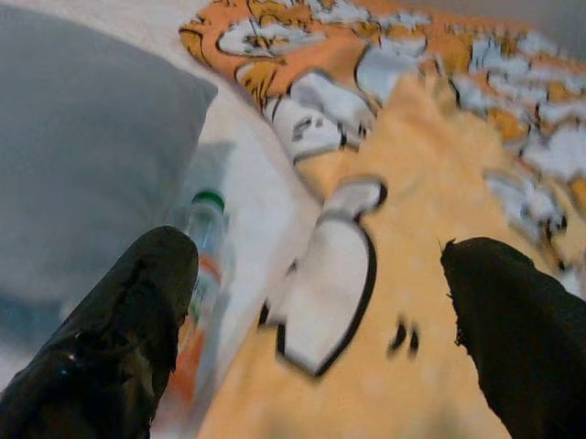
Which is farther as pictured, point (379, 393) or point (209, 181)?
point (209, 181)

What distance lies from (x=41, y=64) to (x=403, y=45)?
64.3 centimetres

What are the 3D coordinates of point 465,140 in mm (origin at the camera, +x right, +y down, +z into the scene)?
(152, -67, 326)

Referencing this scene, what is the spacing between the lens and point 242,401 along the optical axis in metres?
0.198

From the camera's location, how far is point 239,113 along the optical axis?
456mm

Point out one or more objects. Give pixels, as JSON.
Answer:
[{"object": "bottle", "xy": [203, 247]}]

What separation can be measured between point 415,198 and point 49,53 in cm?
26.1

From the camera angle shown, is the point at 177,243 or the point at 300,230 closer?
the point at 177,243

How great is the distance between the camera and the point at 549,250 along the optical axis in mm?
299

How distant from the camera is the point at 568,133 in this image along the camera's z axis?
1.575 feet

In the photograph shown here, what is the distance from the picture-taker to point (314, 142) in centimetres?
37.8

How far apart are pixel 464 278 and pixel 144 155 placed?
0.663 feet

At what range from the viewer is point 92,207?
0.201m

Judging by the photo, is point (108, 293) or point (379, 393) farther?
point (379, 393)

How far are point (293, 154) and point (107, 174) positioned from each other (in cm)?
20.9

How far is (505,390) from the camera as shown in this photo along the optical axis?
0.243 ft

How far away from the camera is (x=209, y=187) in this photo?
356 millimetres

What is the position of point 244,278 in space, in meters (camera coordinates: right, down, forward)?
(-0.038, 0.048, 0.287)
